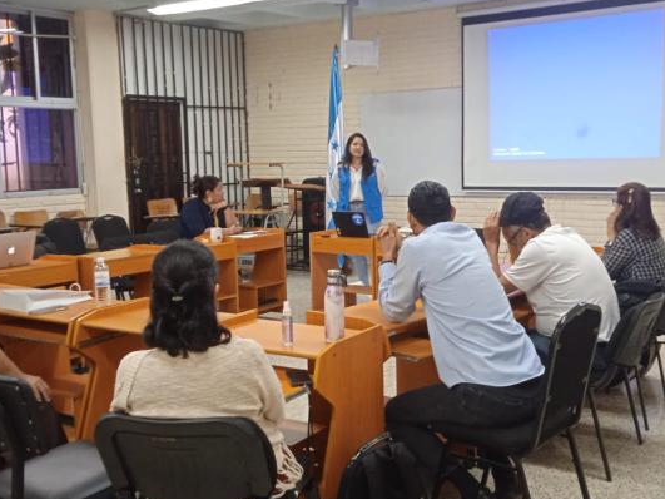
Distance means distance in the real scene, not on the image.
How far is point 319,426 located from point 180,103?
7.43 meters

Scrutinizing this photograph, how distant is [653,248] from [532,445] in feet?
6.35

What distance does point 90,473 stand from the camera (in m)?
2.38

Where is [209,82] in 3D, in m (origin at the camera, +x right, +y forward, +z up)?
(-1.55, 10.00, 2.12)

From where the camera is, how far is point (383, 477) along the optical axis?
2.49m

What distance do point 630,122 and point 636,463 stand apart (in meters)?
4.85

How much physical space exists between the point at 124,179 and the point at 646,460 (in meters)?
7.11

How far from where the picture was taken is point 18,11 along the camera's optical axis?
8308 millimetres

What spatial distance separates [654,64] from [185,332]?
6.54m

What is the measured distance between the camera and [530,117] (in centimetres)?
807

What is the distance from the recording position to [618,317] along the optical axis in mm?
3421

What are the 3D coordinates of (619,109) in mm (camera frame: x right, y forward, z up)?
(2802, 7479, 1365)

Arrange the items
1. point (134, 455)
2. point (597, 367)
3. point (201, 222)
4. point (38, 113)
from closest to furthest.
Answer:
point (134, 455) < point (597, 367) < point (201, 222) < point (38, 113)

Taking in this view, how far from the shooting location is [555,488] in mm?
3153

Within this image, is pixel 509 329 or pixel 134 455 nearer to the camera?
pixel 134 455

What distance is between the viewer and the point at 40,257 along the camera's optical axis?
15.7ft

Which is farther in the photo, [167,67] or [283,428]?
[167,67]

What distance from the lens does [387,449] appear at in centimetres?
251

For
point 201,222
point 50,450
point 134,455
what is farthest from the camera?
point 201,222

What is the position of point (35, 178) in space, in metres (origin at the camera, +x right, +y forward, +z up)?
(-3.22, 8.68, 0.77)

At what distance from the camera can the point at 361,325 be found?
2847mm

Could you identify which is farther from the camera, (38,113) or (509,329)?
(38,113)

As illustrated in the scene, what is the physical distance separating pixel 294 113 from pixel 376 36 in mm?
1478
